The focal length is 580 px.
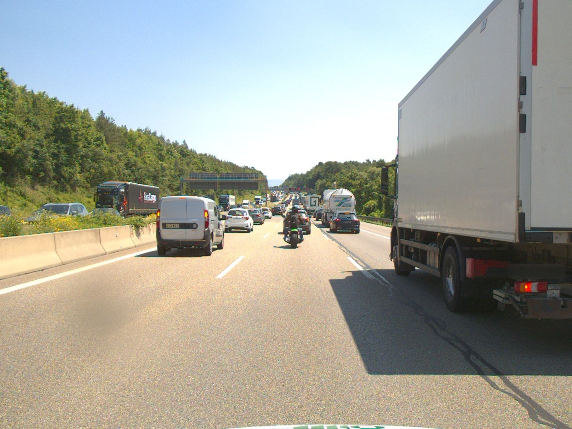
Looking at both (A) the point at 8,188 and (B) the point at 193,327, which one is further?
(A) the point at 8,188

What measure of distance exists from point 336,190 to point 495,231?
1733 inches

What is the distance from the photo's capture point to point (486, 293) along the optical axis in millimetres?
7896

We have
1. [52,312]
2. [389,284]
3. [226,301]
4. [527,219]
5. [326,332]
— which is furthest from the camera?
[389,284]

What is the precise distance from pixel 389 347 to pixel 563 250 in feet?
8.02

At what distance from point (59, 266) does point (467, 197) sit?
36.5ft

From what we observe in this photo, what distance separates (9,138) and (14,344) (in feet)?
233

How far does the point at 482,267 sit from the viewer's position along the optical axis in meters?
7.57

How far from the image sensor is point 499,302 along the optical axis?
818 cm

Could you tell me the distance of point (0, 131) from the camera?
68.6 metres

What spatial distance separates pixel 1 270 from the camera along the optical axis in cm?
1249

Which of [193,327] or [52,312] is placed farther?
[52,312]

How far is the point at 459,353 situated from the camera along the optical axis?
618cm

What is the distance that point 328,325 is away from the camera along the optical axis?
25.2 ft

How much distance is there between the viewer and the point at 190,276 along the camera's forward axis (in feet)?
43.4

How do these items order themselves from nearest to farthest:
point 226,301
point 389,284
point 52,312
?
1. point 52,312
2. point 226,301
3. point 389,284

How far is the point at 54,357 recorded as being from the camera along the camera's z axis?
6.06m

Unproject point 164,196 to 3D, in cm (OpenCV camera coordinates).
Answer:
(-377, -52, 1819)

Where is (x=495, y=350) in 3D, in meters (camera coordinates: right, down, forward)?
(2.34, 1.45, 6.37)

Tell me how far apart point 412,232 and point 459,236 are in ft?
13.4

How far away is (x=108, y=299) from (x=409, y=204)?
6.23m

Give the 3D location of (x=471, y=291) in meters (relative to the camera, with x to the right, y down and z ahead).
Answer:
(2.62, 1.03, 8.06)

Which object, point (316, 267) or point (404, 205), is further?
point (316, 267)
